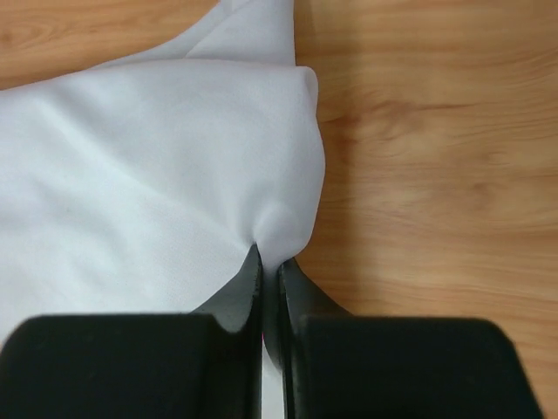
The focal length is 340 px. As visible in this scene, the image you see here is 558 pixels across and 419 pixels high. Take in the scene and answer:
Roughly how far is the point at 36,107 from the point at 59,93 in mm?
16

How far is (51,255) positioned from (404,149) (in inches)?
7.87

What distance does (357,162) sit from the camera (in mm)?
160

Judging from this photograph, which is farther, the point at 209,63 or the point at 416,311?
the point at 416,311

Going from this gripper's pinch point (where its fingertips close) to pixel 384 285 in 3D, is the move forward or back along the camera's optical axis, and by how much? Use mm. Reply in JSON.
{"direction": "forward", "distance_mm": 28}

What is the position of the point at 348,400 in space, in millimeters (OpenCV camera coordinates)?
(6, 16, 29)

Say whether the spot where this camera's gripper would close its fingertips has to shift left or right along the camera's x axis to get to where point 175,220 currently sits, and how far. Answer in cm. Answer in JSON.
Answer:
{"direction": "left", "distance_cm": 4.9}

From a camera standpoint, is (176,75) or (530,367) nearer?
(176,75)

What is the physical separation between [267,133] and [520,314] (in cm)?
15.5

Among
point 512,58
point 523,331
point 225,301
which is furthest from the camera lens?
point 523,331

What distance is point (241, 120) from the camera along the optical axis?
14.6 cm

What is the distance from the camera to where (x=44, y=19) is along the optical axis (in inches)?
6.52

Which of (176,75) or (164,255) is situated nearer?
(176,75)

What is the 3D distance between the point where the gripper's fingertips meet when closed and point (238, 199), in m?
0.029

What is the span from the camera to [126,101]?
6.13 inches

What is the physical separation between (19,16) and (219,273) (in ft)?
0.536

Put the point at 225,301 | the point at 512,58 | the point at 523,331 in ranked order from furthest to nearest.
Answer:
the point at 523,331, the point at 512,58, the point at 225,301

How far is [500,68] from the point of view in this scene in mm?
137

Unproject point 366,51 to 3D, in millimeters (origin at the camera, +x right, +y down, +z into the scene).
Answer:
(39, -67, 144)

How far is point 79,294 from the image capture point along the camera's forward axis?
0.196 meters

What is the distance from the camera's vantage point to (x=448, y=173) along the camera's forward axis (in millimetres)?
154

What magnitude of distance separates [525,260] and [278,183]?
0.125m

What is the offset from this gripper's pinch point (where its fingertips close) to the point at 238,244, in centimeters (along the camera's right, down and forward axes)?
(-1.7, -0.2, 1.5)

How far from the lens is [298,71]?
5.38 inches

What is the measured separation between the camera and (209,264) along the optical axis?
0.172 meters

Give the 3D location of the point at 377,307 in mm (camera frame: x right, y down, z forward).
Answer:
(55, 54, 182)

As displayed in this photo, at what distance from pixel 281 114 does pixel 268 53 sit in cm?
2.9
